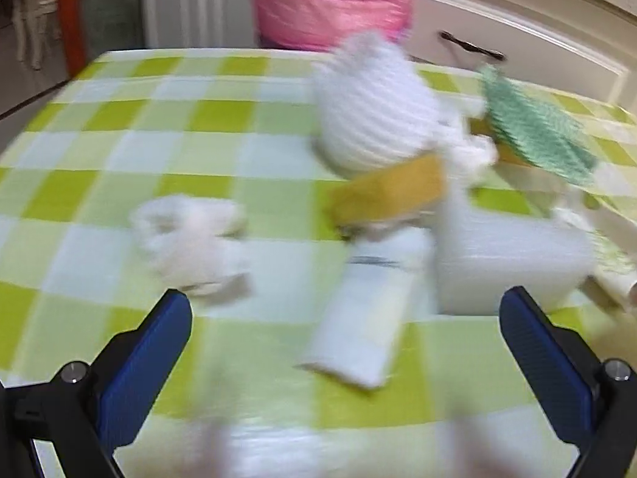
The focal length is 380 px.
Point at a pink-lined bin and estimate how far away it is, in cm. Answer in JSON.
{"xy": [330, 7], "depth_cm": 43.8}
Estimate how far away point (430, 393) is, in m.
0.16
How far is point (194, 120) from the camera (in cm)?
31.5
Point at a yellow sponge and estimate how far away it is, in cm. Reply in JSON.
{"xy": [390, 189], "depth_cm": 18.6}
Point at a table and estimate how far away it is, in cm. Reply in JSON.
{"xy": [44, 165], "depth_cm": 24.8}
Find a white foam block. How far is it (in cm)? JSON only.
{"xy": [512, 262], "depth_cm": 17.0}
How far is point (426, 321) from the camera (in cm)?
19.2
